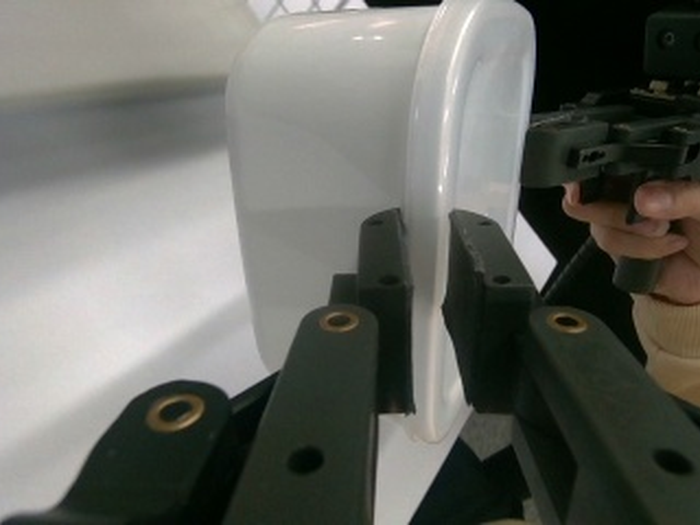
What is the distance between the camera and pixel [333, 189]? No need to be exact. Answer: 16 cm
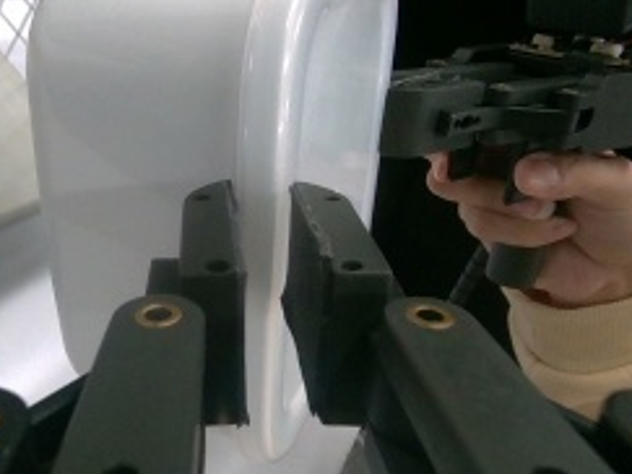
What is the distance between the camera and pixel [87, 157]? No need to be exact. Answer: 16 cm
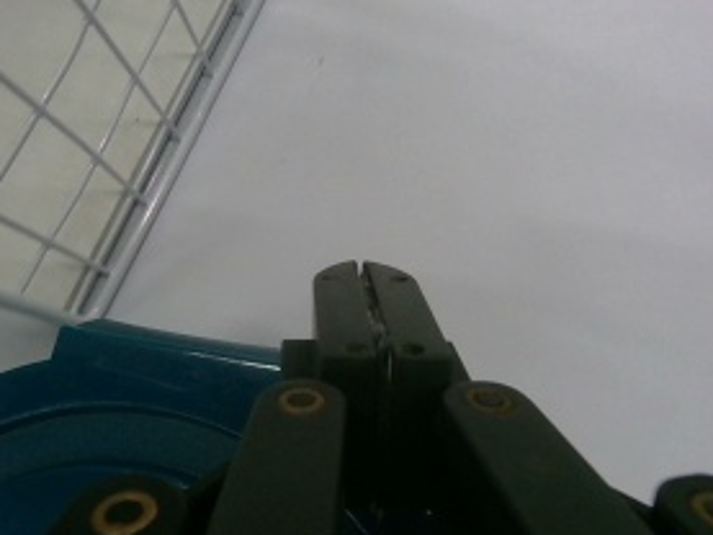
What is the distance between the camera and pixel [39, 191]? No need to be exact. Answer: 17 cm
